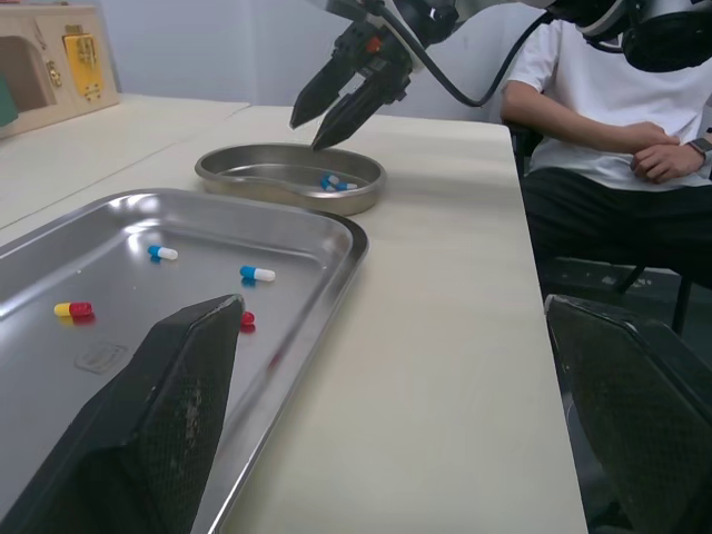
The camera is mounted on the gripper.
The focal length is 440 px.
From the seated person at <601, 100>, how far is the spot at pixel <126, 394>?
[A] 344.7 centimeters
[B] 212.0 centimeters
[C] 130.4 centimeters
[C] 130.4 centimeters

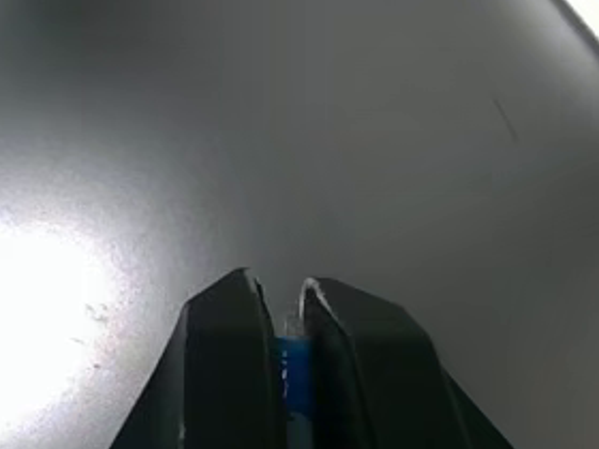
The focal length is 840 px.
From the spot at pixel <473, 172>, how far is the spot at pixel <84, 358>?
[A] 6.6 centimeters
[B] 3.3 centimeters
[A] 6.6 centimeters

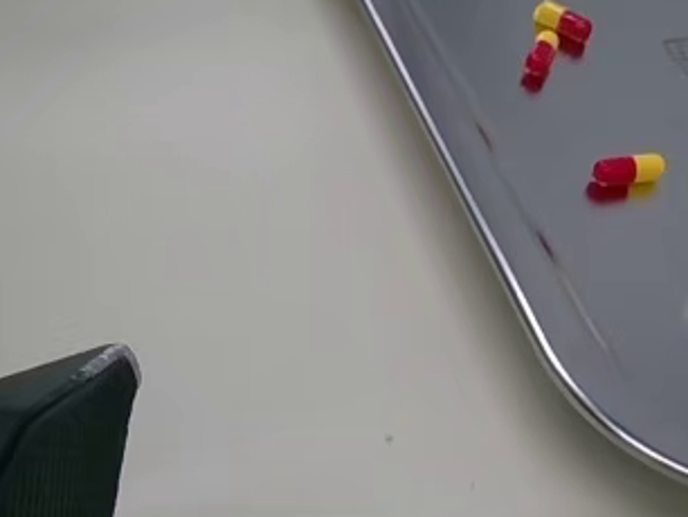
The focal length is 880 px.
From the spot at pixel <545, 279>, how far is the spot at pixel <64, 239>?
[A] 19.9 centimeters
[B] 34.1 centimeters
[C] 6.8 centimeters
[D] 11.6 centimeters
[D] 11.6 centimeters

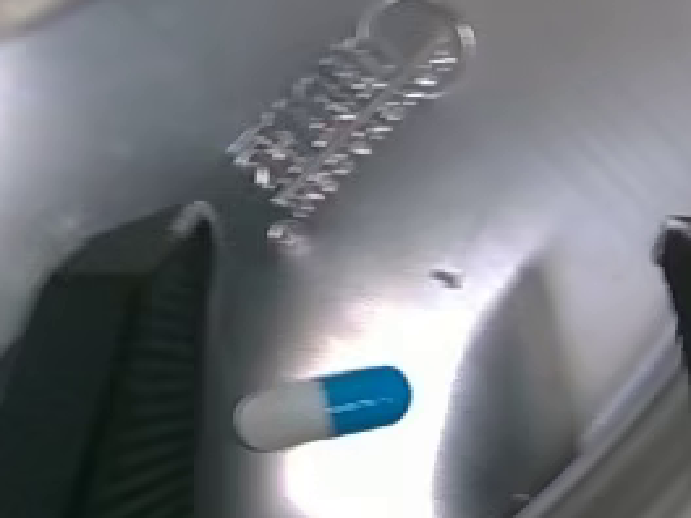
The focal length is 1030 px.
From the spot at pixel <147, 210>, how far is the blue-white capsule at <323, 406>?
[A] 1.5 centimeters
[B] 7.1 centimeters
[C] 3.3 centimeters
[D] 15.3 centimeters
[C] 3.3 centimeters

